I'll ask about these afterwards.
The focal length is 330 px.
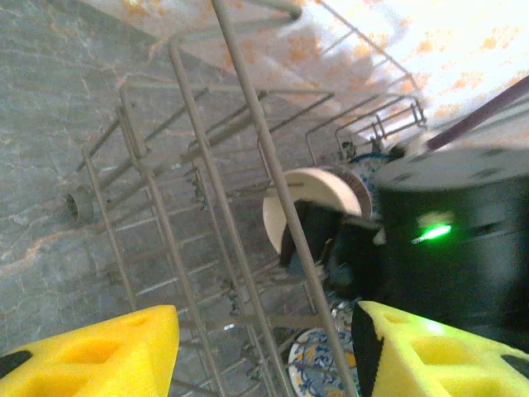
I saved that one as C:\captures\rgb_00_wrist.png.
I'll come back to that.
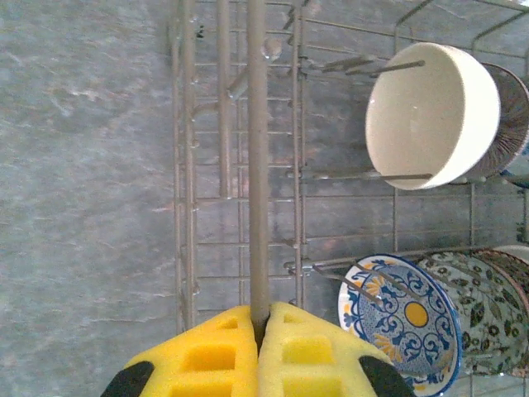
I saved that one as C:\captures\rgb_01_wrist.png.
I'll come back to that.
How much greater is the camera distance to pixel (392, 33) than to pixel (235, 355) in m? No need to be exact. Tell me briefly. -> It's 0.32 metres deeper.
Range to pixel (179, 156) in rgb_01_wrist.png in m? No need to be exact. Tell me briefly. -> Depth: 0.30 metres.
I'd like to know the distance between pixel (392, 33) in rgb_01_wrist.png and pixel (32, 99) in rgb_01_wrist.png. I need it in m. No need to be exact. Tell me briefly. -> 0.38 metres
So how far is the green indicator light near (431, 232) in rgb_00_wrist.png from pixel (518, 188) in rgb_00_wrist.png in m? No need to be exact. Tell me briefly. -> The distance is about 0.03 metres.
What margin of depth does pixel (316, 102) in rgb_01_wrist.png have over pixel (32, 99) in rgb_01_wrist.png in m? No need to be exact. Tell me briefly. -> Estimated 0.08 metres.
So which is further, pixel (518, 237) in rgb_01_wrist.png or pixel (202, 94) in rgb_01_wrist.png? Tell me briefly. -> That would be pixel (518, 237) in rgb_01_wrist.png.
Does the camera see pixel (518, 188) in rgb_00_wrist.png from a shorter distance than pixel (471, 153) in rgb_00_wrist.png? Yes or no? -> yes
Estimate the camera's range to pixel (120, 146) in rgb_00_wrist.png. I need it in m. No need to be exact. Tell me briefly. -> About 0.34 metres from the camera.
